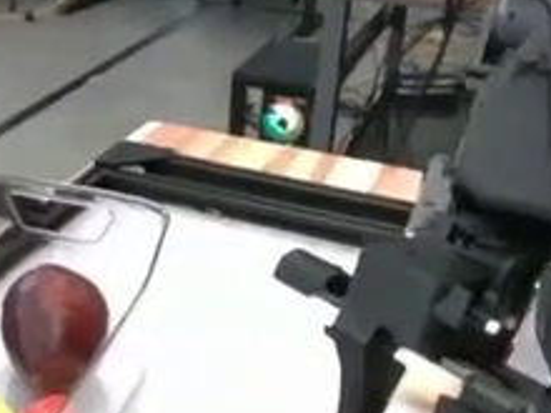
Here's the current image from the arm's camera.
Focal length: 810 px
So how far away from us is the spot at x=427, y=249 in this picture?
37.1 cm.

Give the depth of the spot at x=532, y=63 relative to the camera.
33.8 cm.

What is the distance between the spot at x=374, y=138 and the spot at x=532, y=63, measured point to point?
222.3 cm.

